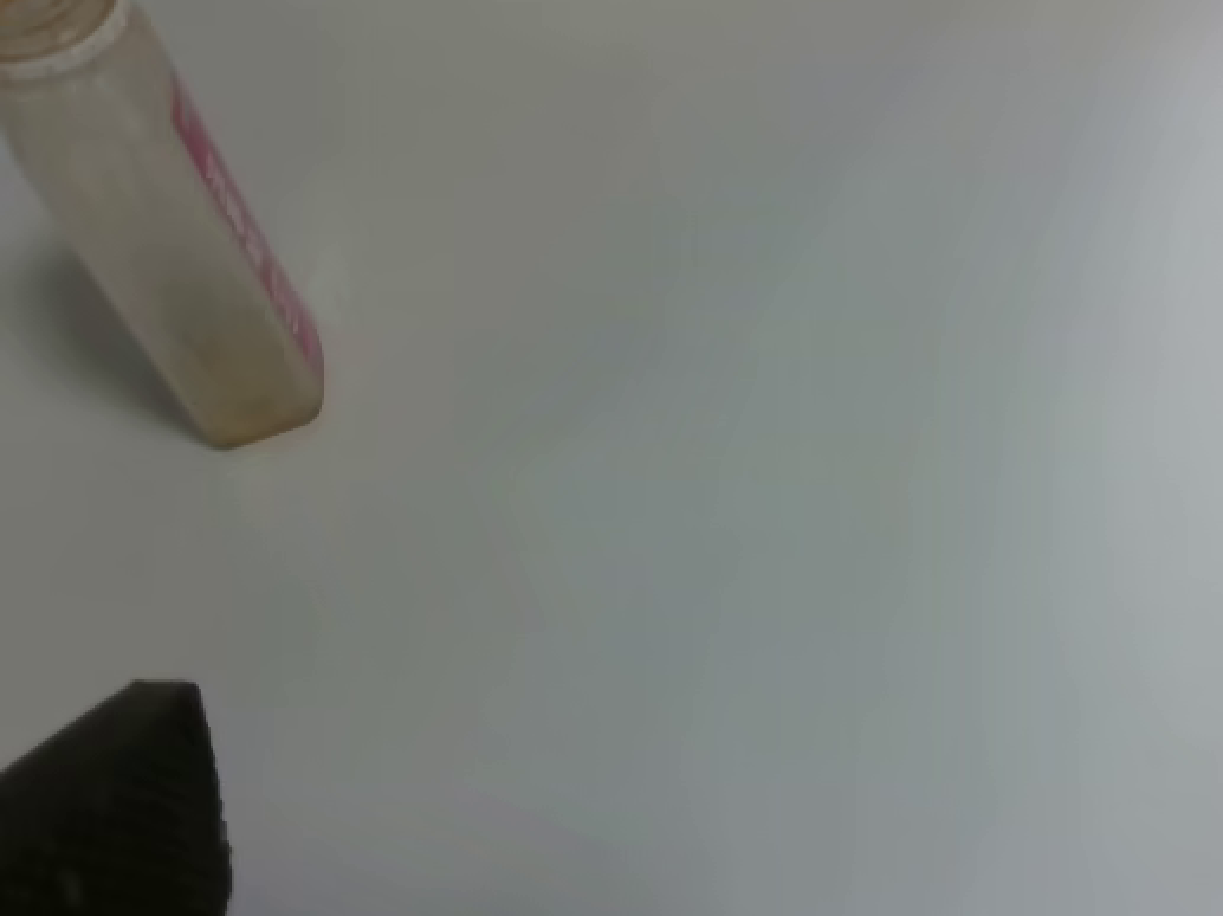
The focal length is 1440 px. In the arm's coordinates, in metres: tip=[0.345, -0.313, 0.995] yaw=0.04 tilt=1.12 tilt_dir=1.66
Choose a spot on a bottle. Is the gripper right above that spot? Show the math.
Bottle: pixel (102, 124)
Where the gripper would land: below the picture
Offset right in the picture: about -0.157 m
Offset up in the picture: about 0.225 m
Picture right, in the arm's axes = (cos(yaw), sin(yaw)) = (cos(0.04), sin(0.04)) = (0.999, 0.040)
Picture up, in the arm's axes = (-sin(yaw), cos(yaw)) = (-0.040, 0.999)
Move = offset right * picture right + offset up * picture up = -0.157 * (0.999, 0.040) + 0.225 * (-0.040, 0.999) = (-0.166, 0.218) m
Goal = tip + move = (0.345, -0.313) + (-0.166, 0.218) = (0.179, -0.095) m
Length of the move = sqrt((-0.166)^2 + 0.218^2) = 0.274 m
Lined up (within 0.02 m)? 0.274 >= 0.02, so no
